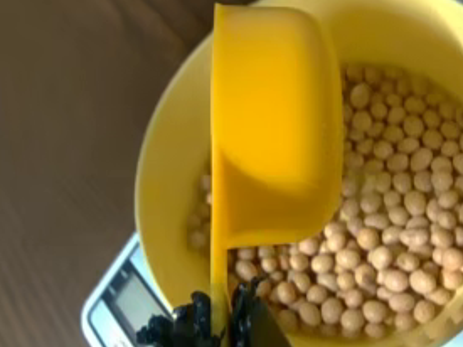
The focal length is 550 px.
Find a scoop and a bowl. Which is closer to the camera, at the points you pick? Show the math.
Scoop: pixel (275, 78), depth ≈ 11.8 cm
Bowl: pixel (391, 22), depth ≈ 17.3 cm
Comparison: 11.8 < 17.3
Closer: scoop
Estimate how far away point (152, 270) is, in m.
0.170
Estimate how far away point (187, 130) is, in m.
0.202
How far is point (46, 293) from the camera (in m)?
0.304
